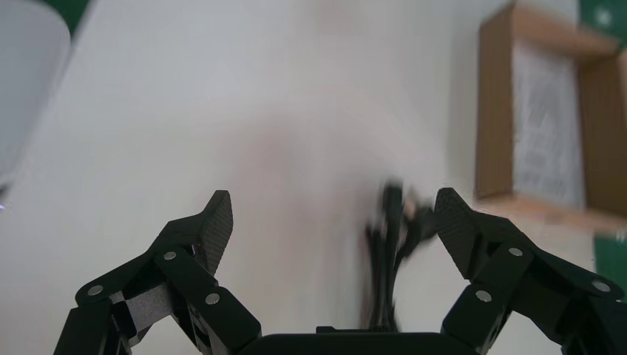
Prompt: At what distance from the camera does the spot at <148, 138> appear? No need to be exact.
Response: 24 cm

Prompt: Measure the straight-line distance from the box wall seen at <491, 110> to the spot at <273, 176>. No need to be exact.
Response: 25 cm

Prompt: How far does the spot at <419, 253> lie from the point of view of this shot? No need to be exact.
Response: 30 cm

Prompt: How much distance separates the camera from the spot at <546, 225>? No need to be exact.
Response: 37 cm

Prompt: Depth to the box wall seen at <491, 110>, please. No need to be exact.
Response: 35 cm

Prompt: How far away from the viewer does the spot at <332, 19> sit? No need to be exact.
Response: 32 cm

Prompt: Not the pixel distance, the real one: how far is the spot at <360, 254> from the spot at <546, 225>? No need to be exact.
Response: 25 cm

